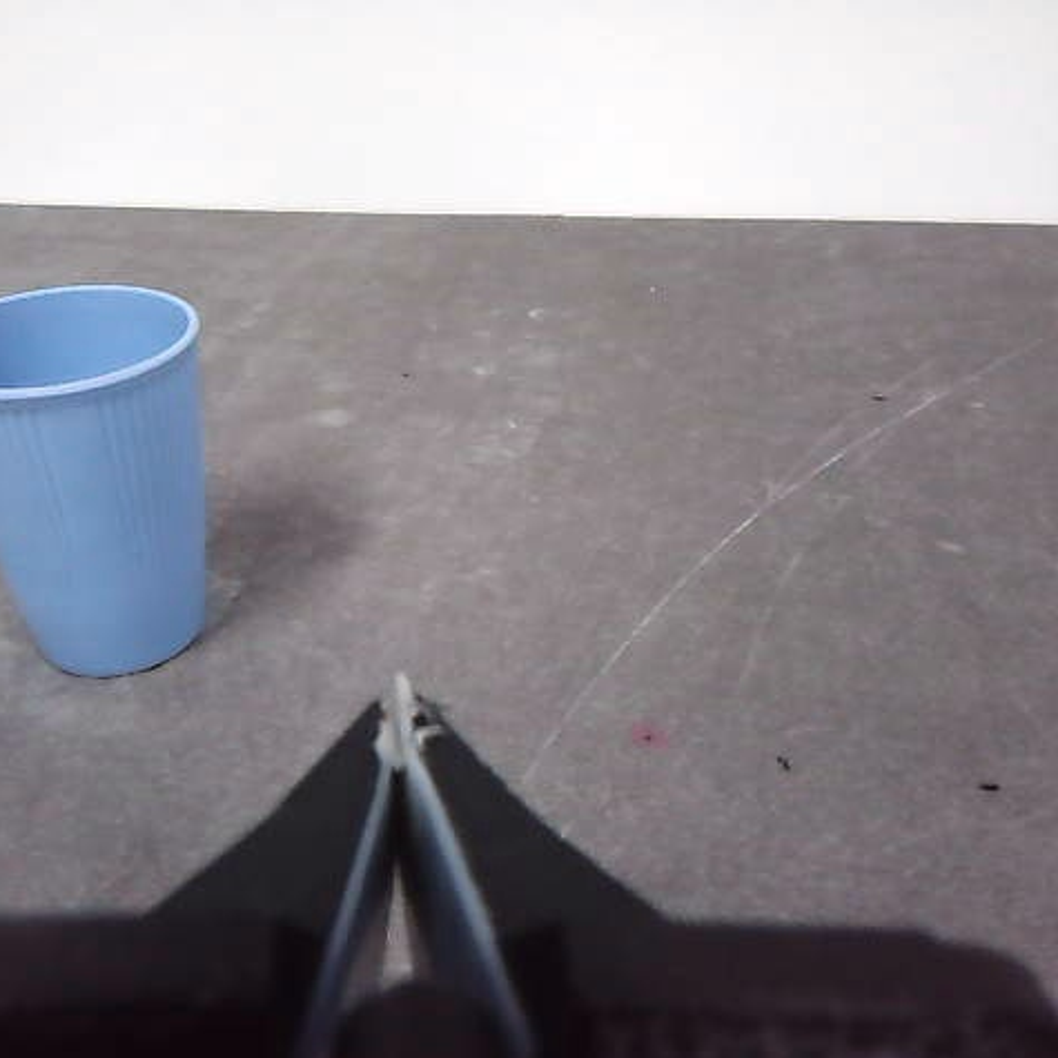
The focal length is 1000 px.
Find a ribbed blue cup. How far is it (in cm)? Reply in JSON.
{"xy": [59, 395], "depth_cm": 24.7}
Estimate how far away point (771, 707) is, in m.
0.303
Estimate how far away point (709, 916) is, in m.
0.246
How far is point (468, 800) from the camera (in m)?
0.100
